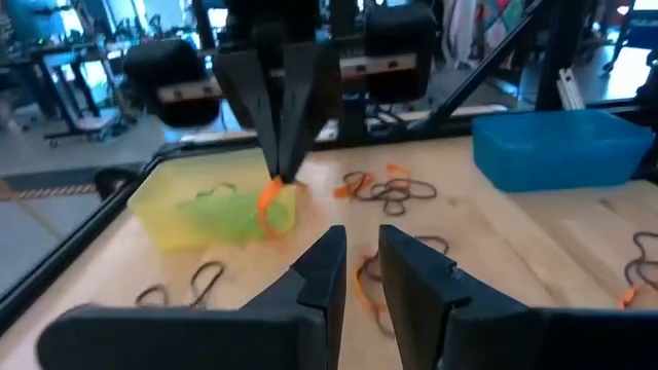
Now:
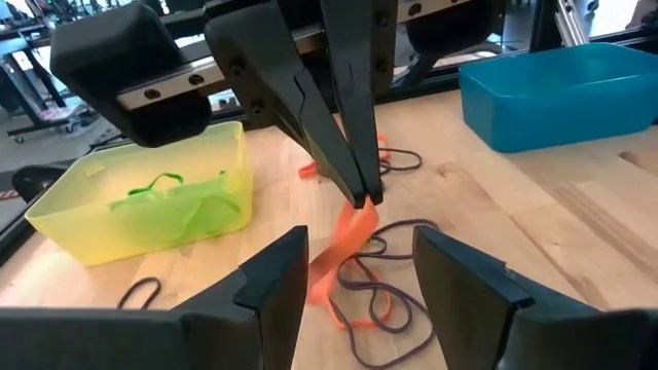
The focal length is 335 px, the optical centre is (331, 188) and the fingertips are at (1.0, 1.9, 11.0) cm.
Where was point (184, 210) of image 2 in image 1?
[243, 213]
